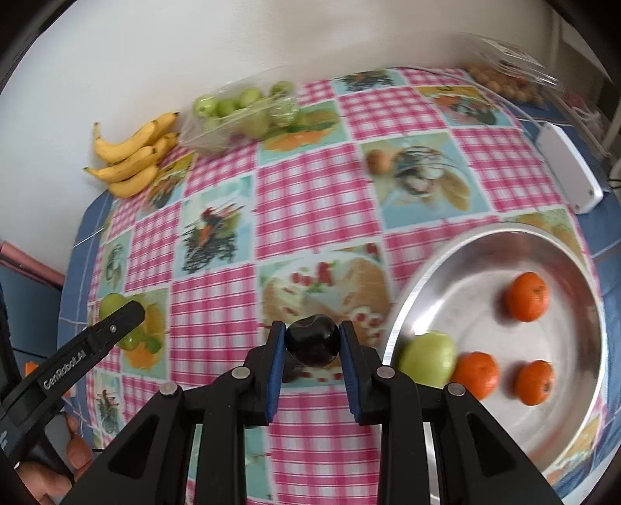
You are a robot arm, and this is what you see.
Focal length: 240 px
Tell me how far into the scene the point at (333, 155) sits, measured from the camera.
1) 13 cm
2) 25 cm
2) 25 cm
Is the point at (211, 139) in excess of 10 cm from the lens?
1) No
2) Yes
2) Yes
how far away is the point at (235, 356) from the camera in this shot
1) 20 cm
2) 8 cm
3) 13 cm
1) 20 cm
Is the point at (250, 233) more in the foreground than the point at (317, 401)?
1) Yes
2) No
2) No
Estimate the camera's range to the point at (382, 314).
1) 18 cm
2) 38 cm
1) 18 cm
